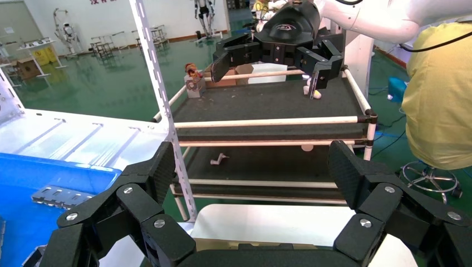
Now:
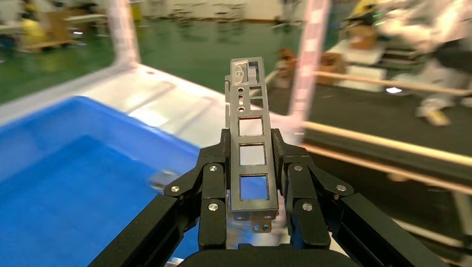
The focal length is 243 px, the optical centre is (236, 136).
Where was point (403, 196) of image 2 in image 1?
[312, 162]
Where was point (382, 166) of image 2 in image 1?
[275, 142]
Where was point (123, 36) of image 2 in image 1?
[2, 88]
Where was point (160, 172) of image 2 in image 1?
[42, 189]
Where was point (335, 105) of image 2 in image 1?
[240, 102]
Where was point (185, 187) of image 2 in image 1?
on the gripper
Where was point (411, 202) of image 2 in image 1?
[319, 165]
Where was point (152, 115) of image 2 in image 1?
[41, 149]
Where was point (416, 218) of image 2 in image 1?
[322, 176]
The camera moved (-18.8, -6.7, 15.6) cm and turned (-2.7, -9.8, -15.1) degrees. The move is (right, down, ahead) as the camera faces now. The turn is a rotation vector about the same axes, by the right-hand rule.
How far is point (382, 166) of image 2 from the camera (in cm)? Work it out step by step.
In image 1: (275, 142)
Lens distortion: small
With the camera's turn undone = (275, 142) rotated by (2.7, 9.8, 15.1) degrees = (317, 147)
Disparity in x = 317 - 382 = -65 px
Pixels from centre = 317 - 236 = 81 px
Depth = (focal length * move right - pixels from centre * move ahead) / disparity = (243 * (-18.8) - 81 * 15.6) / (-65) = (-4568.4 - 1263.6) / (-65) = -5832 / (-65) = 89.7 cm
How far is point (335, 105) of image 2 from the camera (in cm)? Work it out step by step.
In image 1: (240, 102)
Lens distortion: small
With the camera's turn undone = (240, 102) rotated by (2.7, 9.8, 15.1) degrees = (292, 97)
Disparity in x = 292 - 335 = -43 px
Pixels from centre = 292 - 236 = 56 px
Depth = (focal length * move right - pixels from centre * move ahead) / disparity = (243 * (-18.8) - 56 * 15.6) / (-43) = (-4568.4 - 873.6) / (-43) = -5442 / (-43) = 126.6 cm
